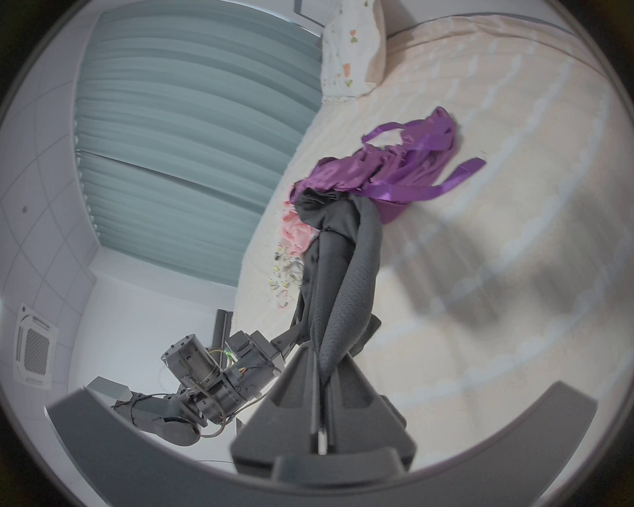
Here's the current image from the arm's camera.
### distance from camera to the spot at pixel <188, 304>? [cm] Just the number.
229.1

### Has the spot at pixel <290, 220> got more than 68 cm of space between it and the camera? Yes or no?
No.

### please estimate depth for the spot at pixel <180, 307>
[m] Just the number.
2.293

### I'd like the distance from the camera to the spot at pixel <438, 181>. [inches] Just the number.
7.0

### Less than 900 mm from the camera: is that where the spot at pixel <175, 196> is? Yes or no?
No.

